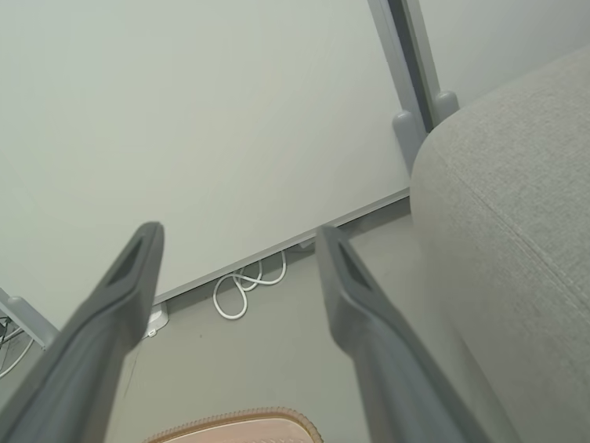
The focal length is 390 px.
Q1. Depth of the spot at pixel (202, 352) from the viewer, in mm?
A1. I'd estimate 803 mm.

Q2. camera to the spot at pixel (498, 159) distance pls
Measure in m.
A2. Depth: 0.35 m.

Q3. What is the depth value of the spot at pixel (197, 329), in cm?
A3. Close to 86 cm.

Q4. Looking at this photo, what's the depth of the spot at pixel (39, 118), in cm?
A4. Roughly 64 cm.

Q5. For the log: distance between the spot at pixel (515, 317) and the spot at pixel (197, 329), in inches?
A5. Looks like 28 in.

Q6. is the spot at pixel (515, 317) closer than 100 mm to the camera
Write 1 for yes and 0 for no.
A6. 0

